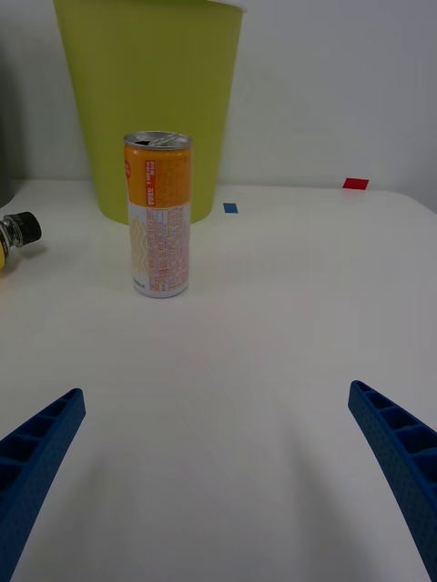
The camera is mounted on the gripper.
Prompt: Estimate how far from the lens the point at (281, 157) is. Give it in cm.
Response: Roughly 59.2 cm

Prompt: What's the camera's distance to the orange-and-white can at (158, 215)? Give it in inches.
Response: Roughly 10.9 in

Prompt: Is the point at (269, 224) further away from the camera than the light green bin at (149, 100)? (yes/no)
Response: Yes

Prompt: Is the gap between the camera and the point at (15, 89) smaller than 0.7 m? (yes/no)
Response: Yes

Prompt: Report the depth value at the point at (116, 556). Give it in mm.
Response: Roughly 162 mm

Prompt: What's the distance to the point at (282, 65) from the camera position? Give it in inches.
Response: Roughly 20.2 in

